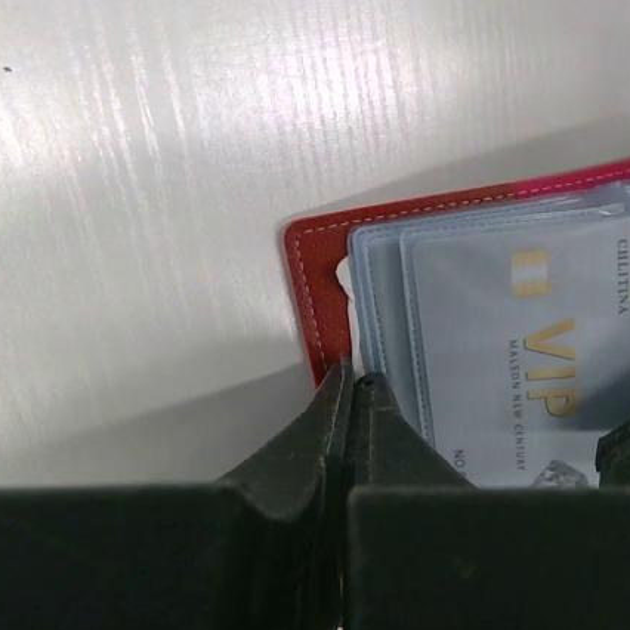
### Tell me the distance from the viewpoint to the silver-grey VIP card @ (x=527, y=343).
roughly 14.1 centimeters

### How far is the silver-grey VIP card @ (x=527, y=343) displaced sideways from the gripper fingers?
4.0 centimeters right

